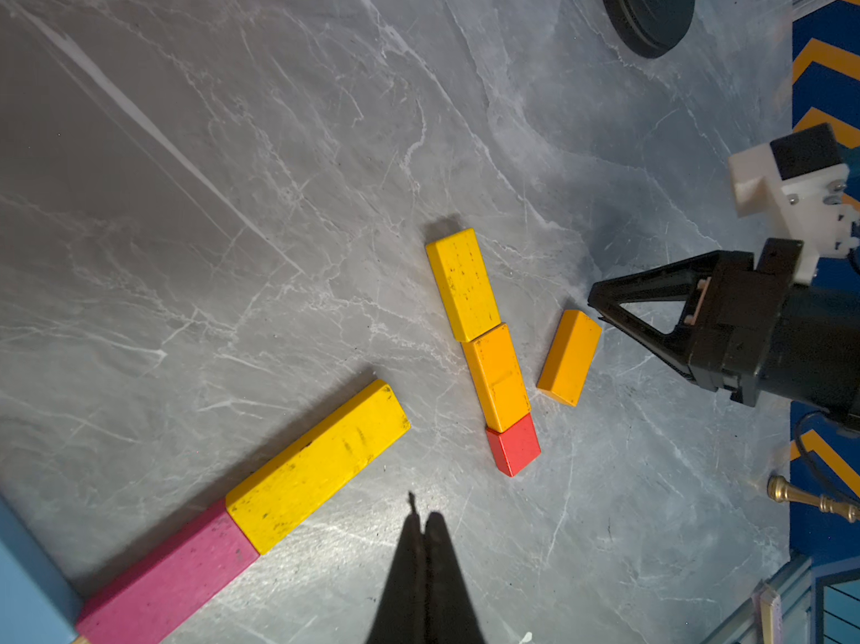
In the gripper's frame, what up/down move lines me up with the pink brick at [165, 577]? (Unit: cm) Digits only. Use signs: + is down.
+7.2
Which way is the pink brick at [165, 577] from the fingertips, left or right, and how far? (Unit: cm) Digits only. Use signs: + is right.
-11.0
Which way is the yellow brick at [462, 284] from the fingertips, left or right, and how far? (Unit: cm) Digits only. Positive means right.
+2.0
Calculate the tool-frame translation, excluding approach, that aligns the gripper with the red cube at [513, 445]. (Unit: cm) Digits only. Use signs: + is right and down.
[+5.7, +8.9]
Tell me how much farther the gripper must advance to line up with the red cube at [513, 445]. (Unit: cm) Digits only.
12.2
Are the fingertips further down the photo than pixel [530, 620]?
no
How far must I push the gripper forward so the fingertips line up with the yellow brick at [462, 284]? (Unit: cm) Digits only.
14.6
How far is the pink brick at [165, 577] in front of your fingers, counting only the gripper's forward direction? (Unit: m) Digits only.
0.032
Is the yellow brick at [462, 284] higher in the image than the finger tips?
yes
